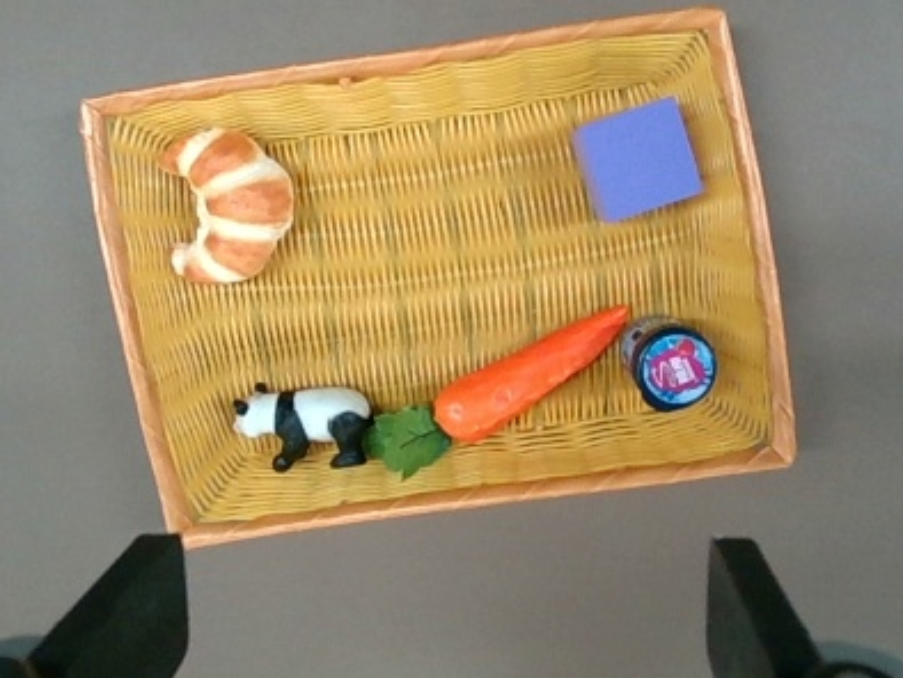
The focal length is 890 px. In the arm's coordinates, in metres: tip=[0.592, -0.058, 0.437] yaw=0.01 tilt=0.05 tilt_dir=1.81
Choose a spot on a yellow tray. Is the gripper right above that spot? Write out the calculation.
Yellow tray: pixel (452, 246)
Where the gripper would land: (496, 324)
Offset right in the picture ≈ -0.028 m
Offset up in the picture ≈ 0.053 m
Picture right, in the arm's axes = (cos(yaw), sin(yaw)) = (cos(0.01), sin(0.01)) = (1.000, 0.010)
Picture up, in the arm's axes = (-sin(yaw), cos(yaw)) = (-0.010, 1.000)
Move = offset right · picture right + offset up · picture up = -0.028 · (1.000, 0.010) + 0.053 · (-0.010, 1.000) = (-0.029, 0.053) m
Target = tip + move = (0.592, -0.058) + (-0.029, 0.053) = (0.563, -0.005) m
Distance to move = √((-0.029)² + 0.053²) = 0.060 m
Lined up (within 0.02 m)? 0.060 ≥ 0.02, so no
